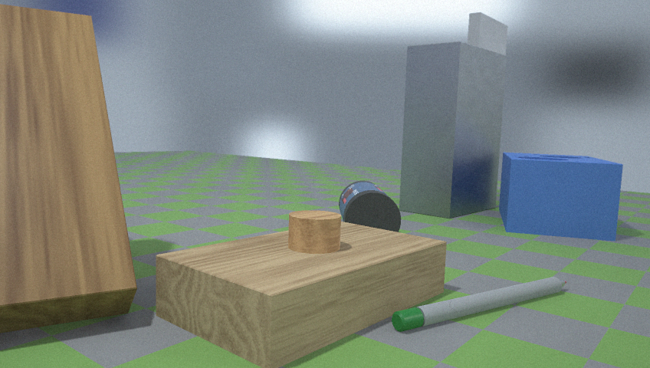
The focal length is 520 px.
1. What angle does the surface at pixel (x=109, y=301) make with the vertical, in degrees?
48 deg
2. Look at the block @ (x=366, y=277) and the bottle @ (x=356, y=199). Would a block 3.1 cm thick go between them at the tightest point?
yes
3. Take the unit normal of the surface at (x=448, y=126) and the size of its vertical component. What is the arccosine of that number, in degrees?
90 deg
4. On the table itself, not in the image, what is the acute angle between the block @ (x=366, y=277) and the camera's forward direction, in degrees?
41 deg
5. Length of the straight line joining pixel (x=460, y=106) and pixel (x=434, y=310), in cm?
33.3 cm
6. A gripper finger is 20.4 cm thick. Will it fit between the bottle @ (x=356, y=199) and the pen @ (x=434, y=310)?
no
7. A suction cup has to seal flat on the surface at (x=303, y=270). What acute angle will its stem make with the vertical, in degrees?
0 deg
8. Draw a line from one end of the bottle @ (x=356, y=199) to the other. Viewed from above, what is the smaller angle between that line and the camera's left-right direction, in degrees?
88 deg
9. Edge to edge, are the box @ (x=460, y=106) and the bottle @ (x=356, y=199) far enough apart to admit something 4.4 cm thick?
yes
